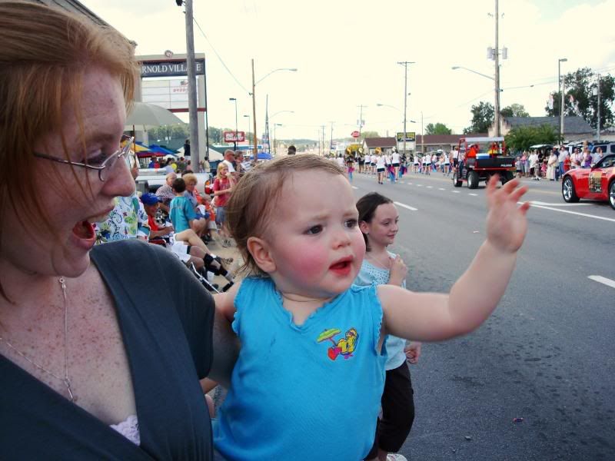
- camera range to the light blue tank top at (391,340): 121.1 in
